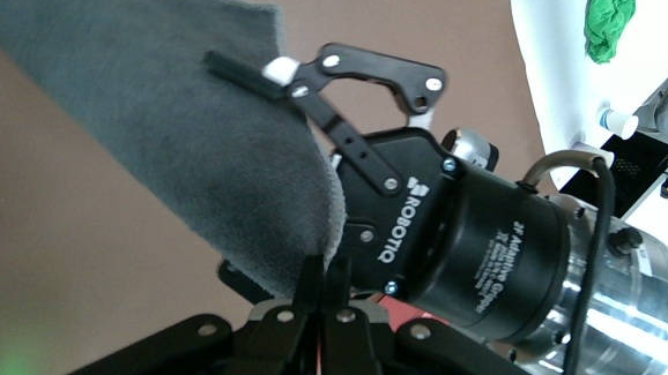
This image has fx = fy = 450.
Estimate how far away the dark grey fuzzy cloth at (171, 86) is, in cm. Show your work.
Real size ≈ 9.3 cm
Opposite edges: (109, 151), (251, 4)
Size in pixels = √((251 - 109)² + (151 - 4)²) = 204 px
Distance = focal length · real size / size in pixels = 450 · 9.3 / 204 = 20.5 cm
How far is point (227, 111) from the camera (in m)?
0.19
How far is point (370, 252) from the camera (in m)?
0.19
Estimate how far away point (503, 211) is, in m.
0.19
